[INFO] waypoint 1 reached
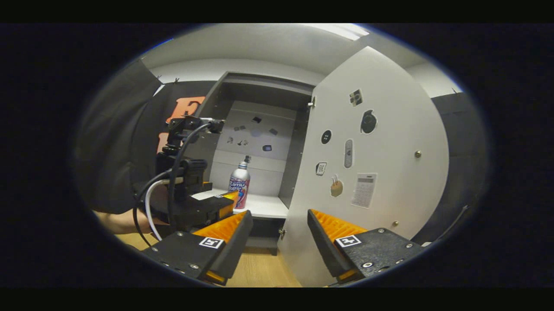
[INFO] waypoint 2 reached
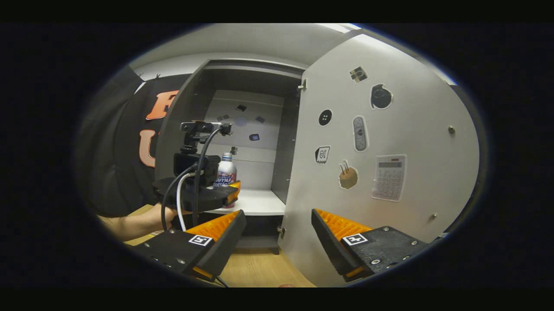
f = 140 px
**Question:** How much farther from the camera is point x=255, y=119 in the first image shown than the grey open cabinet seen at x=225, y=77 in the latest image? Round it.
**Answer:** 0.26m

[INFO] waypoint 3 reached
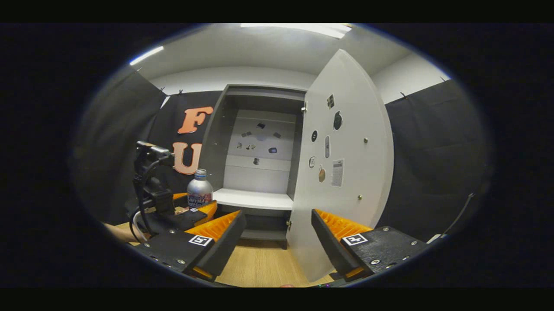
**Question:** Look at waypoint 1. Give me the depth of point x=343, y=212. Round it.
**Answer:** 0.18m

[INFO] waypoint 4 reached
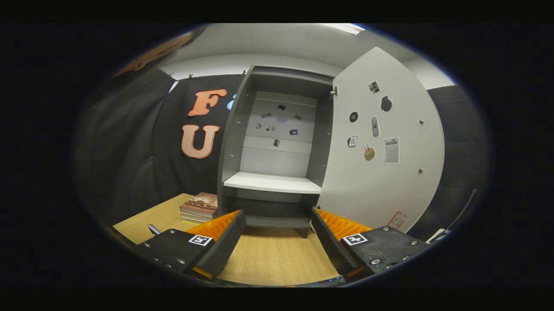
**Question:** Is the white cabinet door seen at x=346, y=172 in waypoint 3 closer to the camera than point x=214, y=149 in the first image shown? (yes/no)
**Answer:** yes

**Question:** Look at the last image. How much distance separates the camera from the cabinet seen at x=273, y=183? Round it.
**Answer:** 0.57m

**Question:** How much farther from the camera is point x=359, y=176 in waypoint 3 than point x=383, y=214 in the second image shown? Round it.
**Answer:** 0.06m

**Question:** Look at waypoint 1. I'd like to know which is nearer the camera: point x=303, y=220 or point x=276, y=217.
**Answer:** point x=303, y=220

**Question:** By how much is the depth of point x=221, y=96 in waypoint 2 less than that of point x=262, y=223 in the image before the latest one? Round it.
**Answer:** 0.10m

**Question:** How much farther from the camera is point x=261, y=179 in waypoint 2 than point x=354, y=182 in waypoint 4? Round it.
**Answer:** 0.36m

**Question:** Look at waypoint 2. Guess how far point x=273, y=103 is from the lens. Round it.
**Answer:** 0.68m

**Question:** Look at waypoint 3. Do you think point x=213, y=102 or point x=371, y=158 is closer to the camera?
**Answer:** point x=371, y=158

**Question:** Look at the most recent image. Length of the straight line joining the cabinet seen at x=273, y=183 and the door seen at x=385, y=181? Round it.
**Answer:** 0.44m

